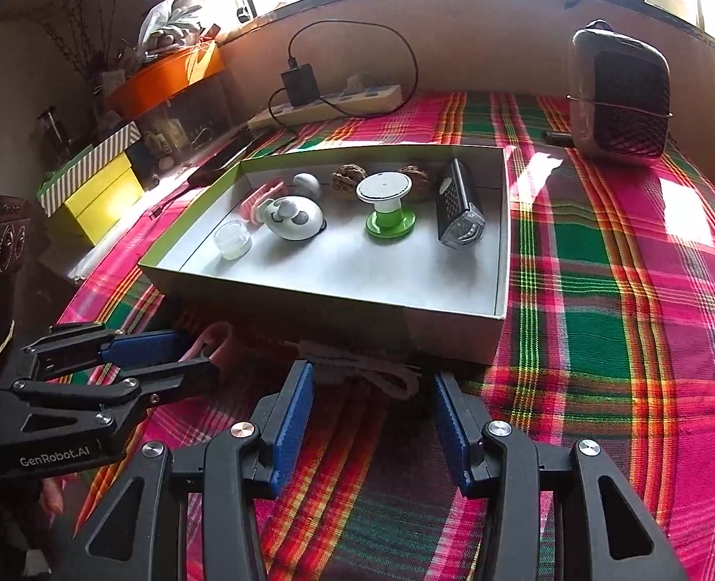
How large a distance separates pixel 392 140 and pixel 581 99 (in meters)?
0.20

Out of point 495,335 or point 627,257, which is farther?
point 627,257

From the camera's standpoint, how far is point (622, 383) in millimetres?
101

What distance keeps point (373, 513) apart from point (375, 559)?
0.80 inches

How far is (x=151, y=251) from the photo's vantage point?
0.667 feet

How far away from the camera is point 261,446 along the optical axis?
0.07 meters

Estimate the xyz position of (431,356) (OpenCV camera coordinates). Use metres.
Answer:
(0.034, 0.030, 0.137)

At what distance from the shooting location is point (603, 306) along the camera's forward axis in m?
0.13

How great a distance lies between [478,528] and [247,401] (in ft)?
0.40

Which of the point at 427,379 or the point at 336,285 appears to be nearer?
the point at 427,379

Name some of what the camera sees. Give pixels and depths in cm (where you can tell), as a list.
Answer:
- heater (621, 94)
- bundled white cable (369, 371)
- power strip (327, 101): 40.0 cm

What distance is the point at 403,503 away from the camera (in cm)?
9.9

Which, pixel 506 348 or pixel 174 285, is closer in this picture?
pixel 506 348

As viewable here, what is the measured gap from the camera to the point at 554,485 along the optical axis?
5.9 centimetres

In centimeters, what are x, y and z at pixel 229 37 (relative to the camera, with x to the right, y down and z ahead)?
(-27.3, -52.7, 45.3)

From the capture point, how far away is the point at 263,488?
0.208ft

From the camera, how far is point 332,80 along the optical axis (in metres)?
0.48
